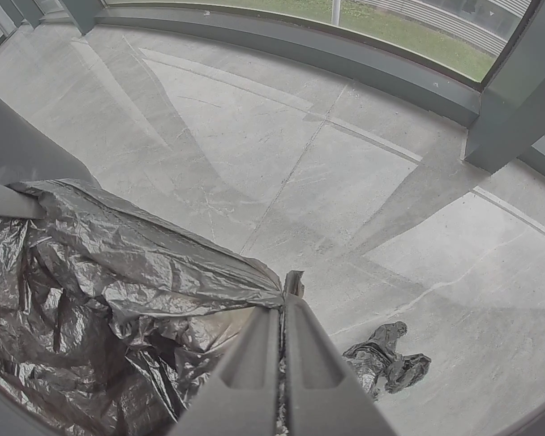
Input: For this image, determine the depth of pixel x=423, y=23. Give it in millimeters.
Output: 267
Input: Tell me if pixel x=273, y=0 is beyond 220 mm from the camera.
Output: yep
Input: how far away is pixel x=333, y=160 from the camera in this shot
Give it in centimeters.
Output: 37.2
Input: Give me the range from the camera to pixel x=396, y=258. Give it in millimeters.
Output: 321
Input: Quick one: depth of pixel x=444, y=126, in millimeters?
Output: 365
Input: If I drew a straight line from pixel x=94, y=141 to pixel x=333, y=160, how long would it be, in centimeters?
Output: 54.4
